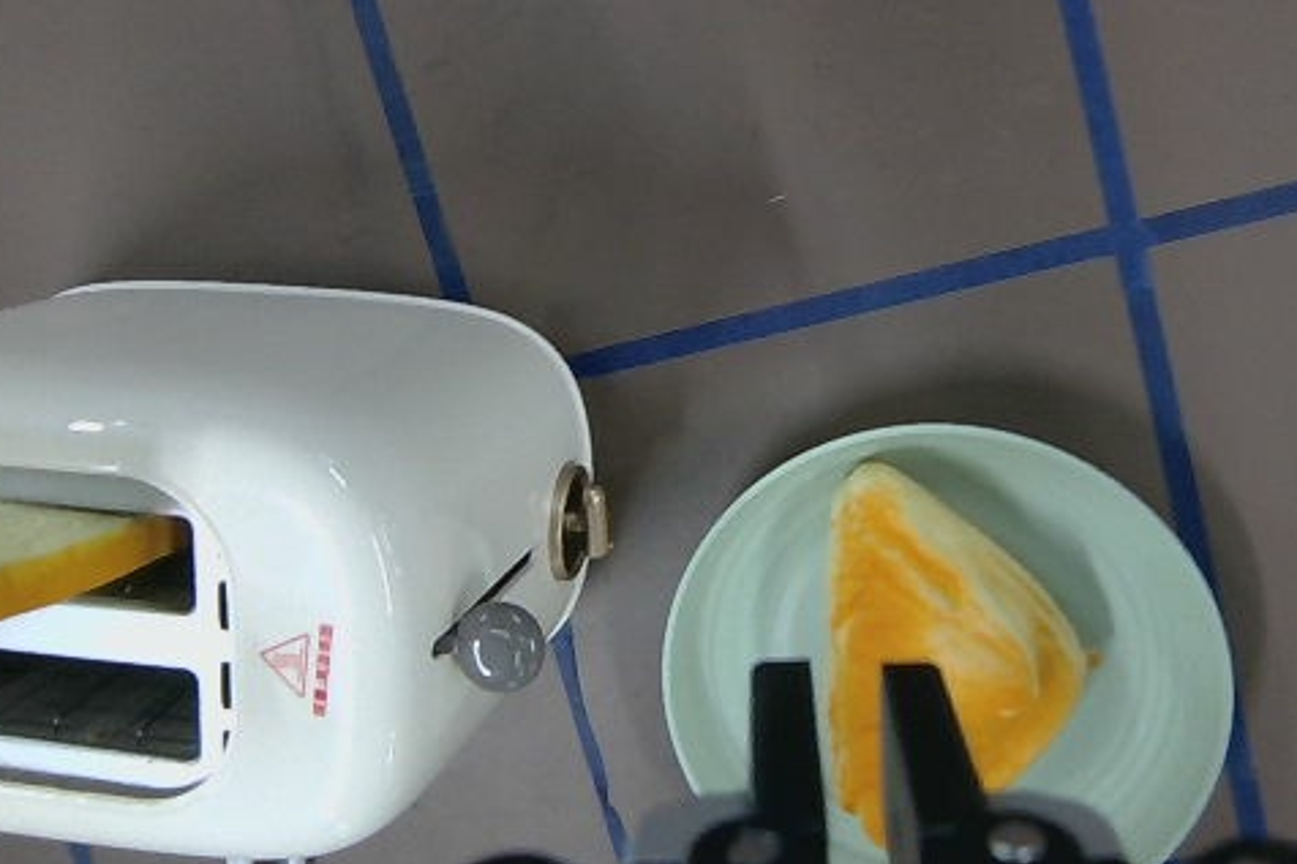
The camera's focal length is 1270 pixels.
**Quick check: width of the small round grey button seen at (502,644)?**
Roughly 2.4 cm.

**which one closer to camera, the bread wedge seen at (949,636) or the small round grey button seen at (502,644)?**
The small round grey button.

